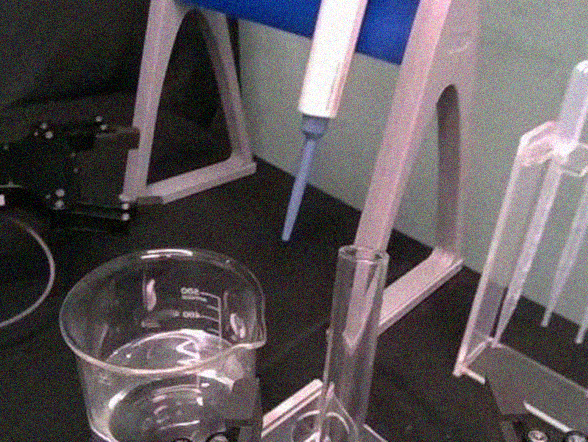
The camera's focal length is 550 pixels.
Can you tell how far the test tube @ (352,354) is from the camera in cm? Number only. 19.9
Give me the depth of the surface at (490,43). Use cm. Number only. 73.5
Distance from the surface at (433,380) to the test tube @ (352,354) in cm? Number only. 22.4
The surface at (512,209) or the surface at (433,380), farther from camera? surface at (433,380)
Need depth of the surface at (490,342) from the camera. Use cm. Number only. 40.9
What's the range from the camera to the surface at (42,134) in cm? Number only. 41.1
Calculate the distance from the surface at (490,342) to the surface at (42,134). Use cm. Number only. 36.6
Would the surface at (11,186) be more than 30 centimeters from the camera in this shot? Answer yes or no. Yes.
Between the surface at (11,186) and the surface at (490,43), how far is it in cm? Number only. 62.3
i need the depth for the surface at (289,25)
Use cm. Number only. 41.5
